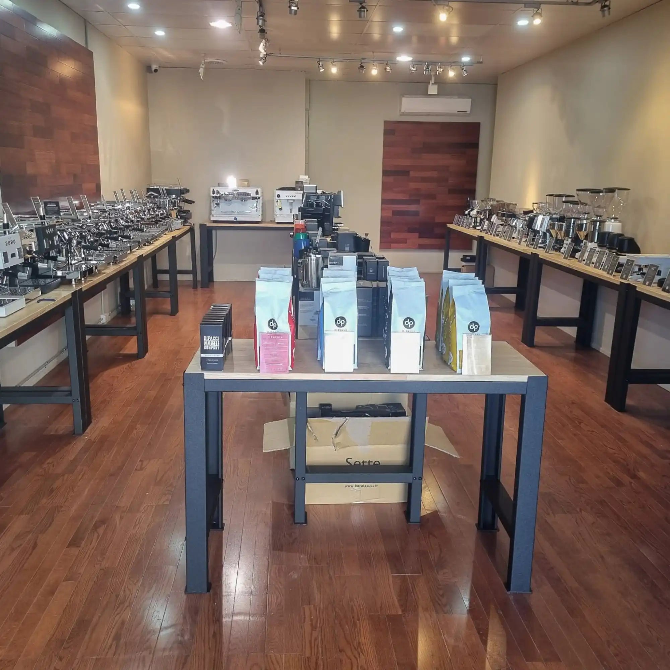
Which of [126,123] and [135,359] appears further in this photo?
[126,123]

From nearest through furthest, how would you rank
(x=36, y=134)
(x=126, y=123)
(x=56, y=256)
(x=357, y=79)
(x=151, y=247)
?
(x=56, y=256)
(x=36, y=134)
(x=151, y=247)
(x=126, y=123)
(x=357, y=79)

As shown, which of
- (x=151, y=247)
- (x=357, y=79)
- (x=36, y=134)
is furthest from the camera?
(x=357, y=79)

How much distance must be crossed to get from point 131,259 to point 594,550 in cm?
363

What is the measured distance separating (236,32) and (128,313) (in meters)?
2.90

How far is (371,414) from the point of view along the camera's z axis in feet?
9.01

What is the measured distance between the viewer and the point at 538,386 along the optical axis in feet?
6.97

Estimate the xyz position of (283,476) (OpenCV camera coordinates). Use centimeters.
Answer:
(-25, 68, 310)

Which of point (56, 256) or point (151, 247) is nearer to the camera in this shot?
point (56, 256)

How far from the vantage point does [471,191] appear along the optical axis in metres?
9.21

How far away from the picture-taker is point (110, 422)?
3.69 m

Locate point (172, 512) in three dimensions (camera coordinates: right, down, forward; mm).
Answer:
(-692, 755, 2734)

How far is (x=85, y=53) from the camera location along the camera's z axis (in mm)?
5551

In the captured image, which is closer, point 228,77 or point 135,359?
point 135,359

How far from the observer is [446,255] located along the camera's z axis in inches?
342

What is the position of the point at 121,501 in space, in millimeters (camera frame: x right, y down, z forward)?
(-936, 728, 2818)

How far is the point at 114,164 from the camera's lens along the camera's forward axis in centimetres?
648

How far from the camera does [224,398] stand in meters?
4.16

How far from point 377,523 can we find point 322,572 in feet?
1.37

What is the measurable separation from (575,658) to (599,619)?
0.77 feet

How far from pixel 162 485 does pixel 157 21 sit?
4381mm

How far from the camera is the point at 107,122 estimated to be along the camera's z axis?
6262 mm

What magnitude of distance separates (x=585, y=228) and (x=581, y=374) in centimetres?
131
